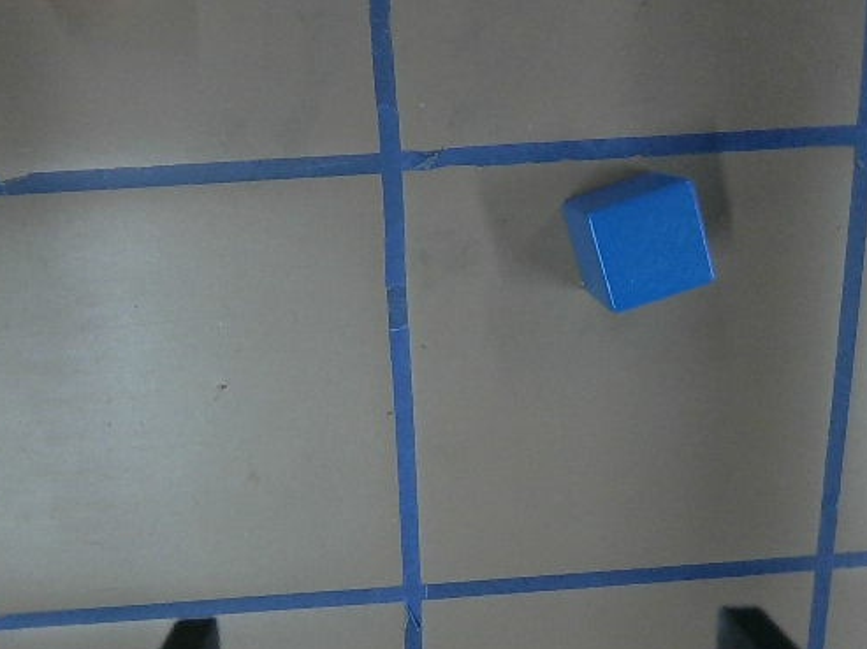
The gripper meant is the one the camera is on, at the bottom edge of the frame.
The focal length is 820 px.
Along the gripper's forward direction, how far do the fingertips have left to the blue block (cm)?
21 cm from the fingertips.

The gripper should point straight at the blue block. How far must it move in each in-plane direction (cm)?
Just 9 cm right and 8 cm up.

